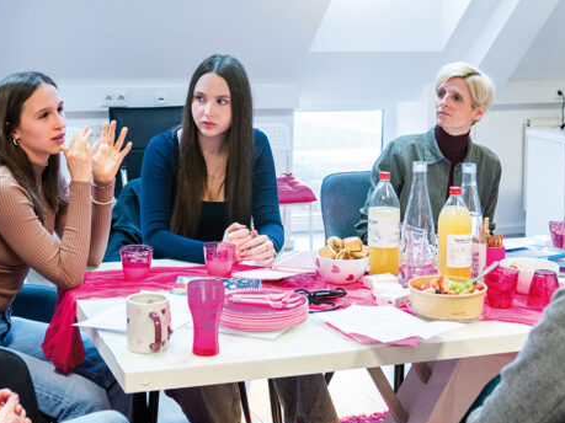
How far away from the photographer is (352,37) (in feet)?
17.2

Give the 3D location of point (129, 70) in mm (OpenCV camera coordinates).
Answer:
(-729, -678, 5063)

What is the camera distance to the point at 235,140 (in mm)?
3084

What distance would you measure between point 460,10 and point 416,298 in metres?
3.18

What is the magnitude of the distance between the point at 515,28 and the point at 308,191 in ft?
4.38

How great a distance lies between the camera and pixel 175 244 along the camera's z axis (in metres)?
2.88

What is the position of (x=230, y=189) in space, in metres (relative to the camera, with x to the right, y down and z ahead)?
(-0.15, -0.06, 3.07)

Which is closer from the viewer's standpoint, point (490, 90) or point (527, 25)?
point (490, 90)

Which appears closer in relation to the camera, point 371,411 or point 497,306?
point 497,306

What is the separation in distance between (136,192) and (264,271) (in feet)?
2.86

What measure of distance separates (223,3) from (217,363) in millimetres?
3086

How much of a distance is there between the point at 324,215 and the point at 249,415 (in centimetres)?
70

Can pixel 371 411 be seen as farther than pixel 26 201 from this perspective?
Yes

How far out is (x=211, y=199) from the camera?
122 inches

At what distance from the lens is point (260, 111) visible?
17.3 ft

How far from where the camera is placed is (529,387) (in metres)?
1.41

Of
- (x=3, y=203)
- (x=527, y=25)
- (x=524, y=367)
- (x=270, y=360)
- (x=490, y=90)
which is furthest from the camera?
(x=527, y=25)

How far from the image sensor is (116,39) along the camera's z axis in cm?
485

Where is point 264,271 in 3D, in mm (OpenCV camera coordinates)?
(-44, 146, 2567)

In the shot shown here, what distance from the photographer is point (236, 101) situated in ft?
10.1

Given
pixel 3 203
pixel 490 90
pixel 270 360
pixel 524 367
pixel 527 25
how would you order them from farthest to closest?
pixel 527 25 > pixel 490 90 > pixel 3 203 > pixel 270 360 > pixel 524 367

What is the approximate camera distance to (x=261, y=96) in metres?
5.27

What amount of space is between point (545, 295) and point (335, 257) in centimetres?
53
